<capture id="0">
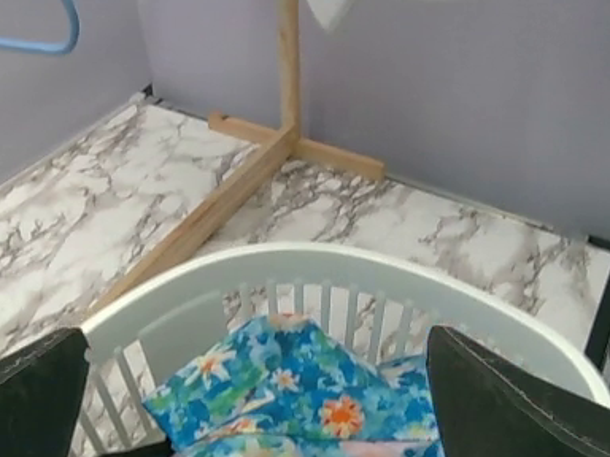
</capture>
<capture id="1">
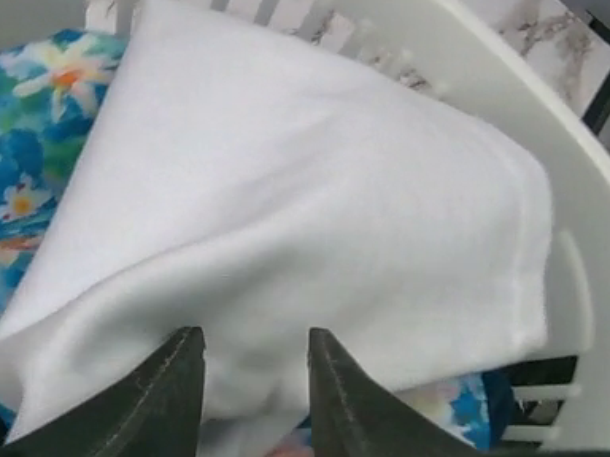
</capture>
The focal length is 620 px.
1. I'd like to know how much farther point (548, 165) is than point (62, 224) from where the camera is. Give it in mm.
The front-to-back separation from point (62, 224) back to point (548, 165) is 115 mm.
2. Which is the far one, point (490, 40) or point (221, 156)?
When point (490, 40) and point (221, 156) are compared by camera distance, the farther is point (490, 40).
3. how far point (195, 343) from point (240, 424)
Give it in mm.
The straight-line distance between point (195, 343) and point (240, 424) is 53 mm.
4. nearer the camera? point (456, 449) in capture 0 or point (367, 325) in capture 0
Between point (456, 449) in capture 0 and point (367, 325) in capture 0, the one more in the foreground is point (456, 449) in capture 0.
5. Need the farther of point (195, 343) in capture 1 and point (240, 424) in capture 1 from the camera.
Checking point (195, 343) in capture 1 against point (240, 424) in capture 1, the farther from the camera turns out to be point (240, 424) in capture 1.
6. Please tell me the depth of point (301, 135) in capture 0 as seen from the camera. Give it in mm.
The range from the camera to point (301, 135) in capture 0 is 848 mm.
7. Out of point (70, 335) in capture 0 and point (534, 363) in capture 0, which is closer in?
Of point (534, 363) in capture 0 and point (70, 335) in capture 0, the one nearer the lens is point (70, 335) in capture 0.
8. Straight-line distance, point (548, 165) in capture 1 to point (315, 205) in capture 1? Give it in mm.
The direct distance between point (548, 165) in capture 1 and point (315, 205) in capture 1 works out to 147 mm.
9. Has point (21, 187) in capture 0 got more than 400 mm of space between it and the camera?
Yes
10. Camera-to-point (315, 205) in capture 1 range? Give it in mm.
The estimated depth of point (315, 205) in capture 1 from the camera is 175 mm.
